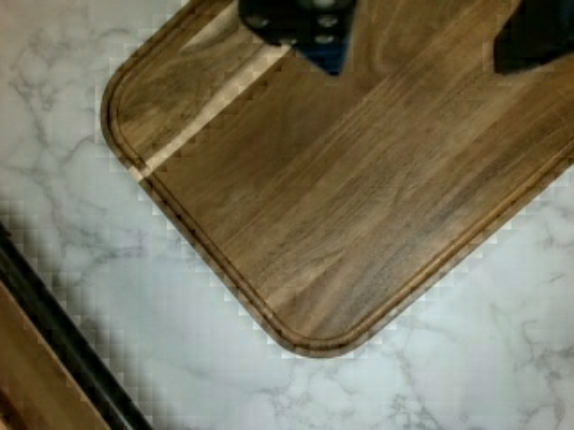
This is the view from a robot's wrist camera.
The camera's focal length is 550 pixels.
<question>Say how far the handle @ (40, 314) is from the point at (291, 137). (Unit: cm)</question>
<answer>22.9</answer>
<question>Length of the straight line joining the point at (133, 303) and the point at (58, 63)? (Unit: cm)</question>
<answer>22.5</answer>
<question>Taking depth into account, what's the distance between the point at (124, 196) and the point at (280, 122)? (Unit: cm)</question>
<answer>15.1</answer>
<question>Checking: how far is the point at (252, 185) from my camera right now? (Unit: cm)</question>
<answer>46.1</answer>
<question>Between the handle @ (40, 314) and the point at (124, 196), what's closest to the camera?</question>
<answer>handle @ (40, 314)</answer>
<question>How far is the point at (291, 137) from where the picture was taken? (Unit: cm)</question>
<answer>45.8</answer>
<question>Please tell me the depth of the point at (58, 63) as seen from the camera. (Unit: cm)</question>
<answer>50.5</answer>
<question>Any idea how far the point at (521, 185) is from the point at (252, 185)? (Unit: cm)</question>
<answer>21.7</answer>
